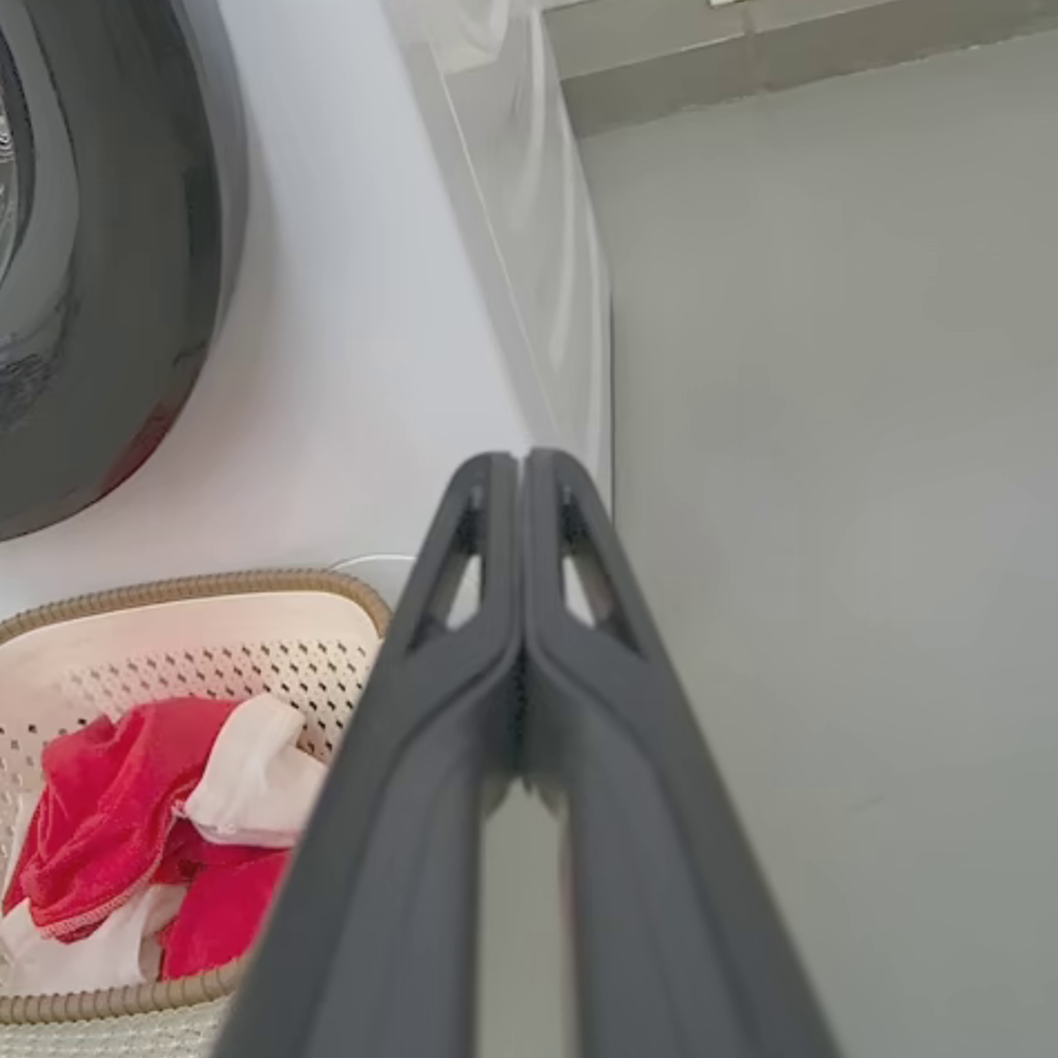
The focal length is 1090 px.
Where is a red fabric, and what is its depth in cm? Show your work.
Pixel: (123, 767)
Endpoints: (90, 929), (150, 705)
Apparent size = √((150 - 90)² + (929 - 705)²) = 232 px
Real size ≈ 11.2 cm
Depth = focal length · real size / apparent size = 1090 · 11.2 / 232 = 52.6 cm
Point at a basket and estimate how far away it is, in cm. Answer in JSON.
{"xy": [281, 627], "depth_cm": 64.4}
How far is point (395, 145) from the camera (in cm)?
47.3
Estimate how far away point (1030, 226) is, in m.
0.946
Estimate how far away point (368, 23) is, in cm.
44.1
